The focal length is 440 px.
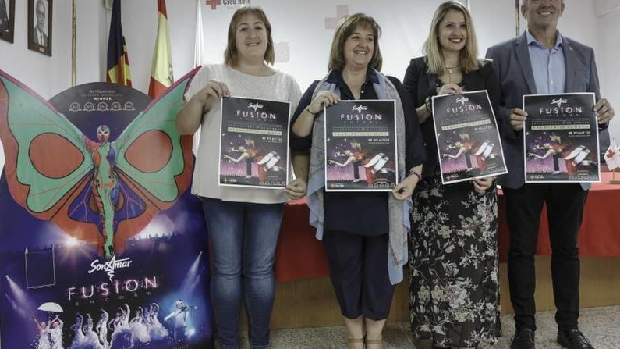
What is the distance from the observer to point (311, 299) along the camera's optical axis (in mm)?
2146

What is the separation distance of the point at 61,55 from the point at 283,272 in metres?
2.68

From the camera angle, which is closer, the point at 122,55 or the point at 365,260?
the point at 365,260

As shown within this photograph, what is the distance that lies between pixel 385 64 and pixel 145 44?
82.3 inches

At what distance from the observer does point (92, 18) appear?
356 cm

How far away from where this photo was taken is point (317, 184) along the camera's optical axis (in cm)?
154

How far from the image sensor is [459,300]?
1649mm

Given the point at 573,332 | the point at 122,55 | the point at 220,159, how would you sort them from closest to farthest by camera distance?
the point at 220,159 < the point at 573,332 < the point at 122,55

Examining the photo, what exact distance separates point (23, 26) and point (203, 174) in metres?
2.10

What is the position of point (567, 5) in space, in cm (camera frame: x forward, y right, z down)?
(396, 238, -156)

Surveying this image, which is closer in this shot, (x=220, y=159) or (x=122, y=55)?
(x=220, y=159)

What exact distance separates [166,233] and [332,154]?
736 mm

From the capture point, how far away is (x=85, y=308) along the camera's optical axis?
163cm

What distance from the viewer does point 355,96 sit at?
5.22 ft

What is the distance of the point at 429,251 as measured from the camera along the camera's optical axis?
167 centimetres

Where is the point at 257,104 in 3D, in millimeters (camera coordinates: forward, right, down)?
(1540, -184, -248)

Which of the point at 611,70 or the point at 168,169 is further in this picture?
the point at 611,70

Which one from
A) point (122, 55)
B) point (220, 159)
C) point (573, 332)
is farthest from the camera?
point (122, 55)

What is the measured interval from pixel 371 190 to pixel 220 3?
2.90 meters

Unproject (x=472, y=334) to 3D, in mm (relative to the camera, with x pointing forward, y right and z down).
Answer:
(1662, 625, 615)

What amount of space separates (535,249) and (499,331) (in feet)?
1.19

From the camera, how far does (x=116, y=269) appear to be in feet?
5.45

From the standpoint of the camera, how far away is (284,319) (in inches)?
84.6
